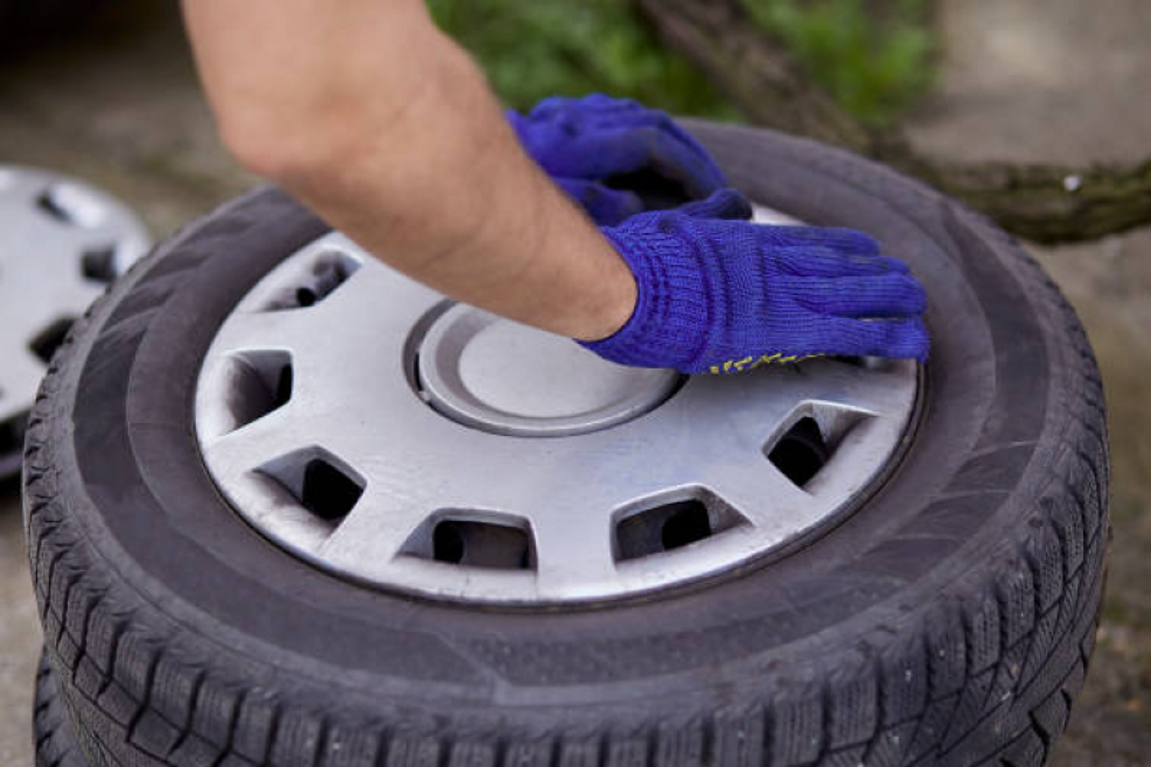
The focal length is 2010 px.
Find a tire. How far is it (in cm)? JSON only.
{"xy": [612, 675], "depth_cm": 99.4}
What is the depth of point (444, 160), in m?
0.940
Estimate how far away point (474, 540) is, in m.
1.143
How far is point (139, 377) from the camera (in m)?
1.190
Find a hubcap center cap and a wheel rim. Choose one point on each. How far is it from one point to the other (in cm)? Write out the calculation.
Hubcap center cap: pixel (529, 380), depth ~ 121.1 cm
Wheel rim: pixel (507, 456), depth ~ 114.6 cm
Offset across the image ~ 4.5 cm
Depth offset = 121.1 - 114.6 = 6.5 cm
Total distance = sqrt(offset across the image**2 + depth offset**2) = sqrt(4.5**2 + 6.5**2) = 7.9 cm
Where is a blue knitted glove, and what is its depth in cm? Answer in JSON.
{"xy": [758, 294], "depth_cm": 116.0}
